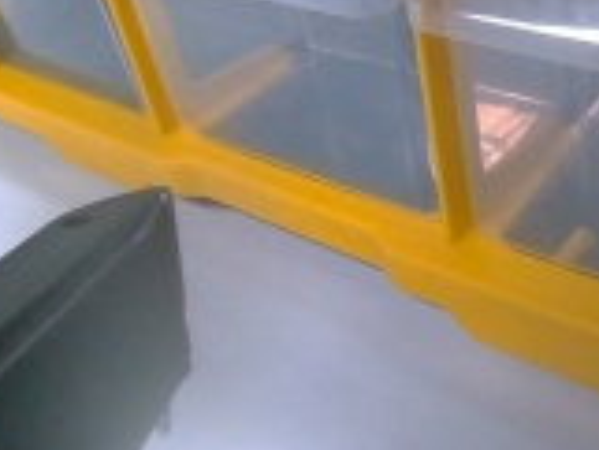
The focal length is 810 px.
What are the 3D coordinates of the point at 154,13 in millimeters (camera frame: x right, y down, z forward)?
(-42, -64, 256)

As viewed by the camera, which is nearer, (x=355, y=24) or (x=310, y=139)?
(x=355, y=24)

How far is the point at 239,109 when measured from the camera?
0.843 feet

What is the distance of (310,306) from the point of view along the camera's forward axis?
0.243 m

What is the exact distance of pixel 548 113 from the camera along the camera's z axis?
6.72 inches

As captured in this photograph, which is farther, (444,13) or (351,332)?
(351,332)

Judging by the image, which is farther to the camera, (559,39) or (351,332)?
(351,332)

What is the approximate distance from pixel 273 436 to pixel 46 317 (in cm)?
14.1

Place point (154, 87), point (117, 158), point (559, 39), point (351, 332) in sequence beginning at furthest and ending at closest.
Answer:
point (117, 158) → point (154, 87) → point (351, 332) → point (559, 39)

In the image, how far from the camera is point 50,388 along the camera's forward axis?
7.7 centimetres

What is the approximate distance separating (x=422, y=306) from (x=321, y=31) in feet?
0.268

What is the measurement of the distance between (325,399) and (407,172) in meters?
0.063

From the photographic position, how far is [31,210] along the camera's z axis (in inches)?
12.47

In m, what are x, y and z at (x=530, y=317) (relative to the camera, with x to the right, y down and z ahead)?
(0.056, 0.023, 0.192)

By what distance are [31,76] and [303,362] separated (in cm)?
18.7

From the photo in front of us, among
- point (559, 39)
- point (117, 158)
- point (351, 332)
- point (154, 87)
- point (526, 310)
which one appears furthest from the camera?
point (117, 158)

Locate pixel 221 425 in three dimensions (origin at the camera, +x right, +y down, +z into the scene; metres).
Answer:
(-0.018, 0.050, 0.217)

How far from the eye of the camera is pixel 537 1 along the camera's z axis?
14.4cm

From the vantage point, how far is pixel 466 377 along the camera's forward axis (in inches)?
8.16

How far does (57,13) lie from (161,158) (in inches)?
2.58

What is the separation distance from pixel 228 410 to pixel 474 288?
71mm

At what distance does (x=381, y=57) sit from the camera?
0.199 meters

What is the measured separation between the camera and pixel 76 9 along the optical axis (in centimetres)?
28.6
